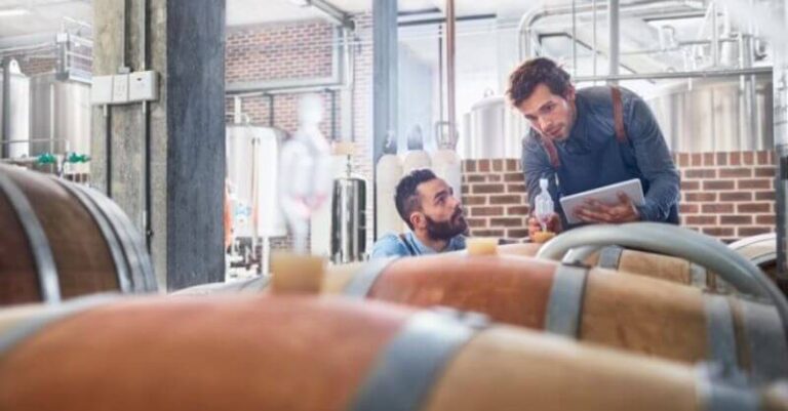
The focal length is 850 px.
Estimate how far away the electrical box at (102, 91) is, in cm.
370.7
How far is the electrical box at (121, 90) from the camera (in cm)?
368.9
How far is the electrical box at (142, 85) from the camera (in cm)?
363.5
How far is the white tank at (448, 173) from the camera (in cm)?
622.3
